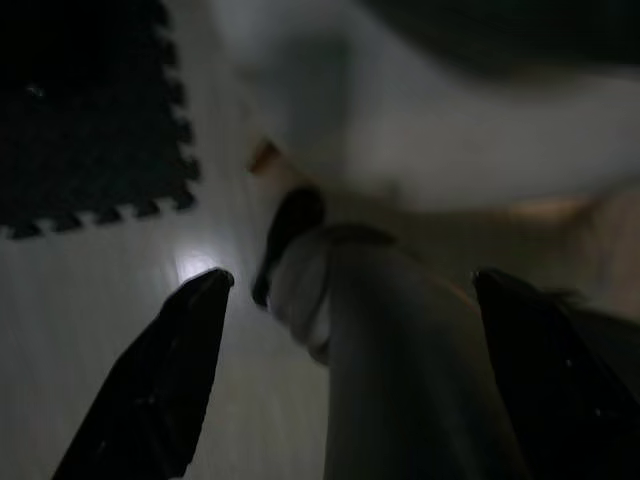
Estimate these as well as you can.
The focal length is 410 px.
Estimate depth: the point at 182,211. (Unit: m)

0.619 metres

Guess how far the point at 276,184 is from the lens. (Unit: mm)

636 millimetres

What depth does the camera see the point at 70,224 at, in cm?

60.1 centimetres

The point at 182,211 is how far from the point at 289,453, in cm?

42.5 centimetres

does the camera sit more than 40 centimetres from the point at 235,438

yes

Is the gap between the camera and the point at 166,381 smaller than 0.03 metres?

no

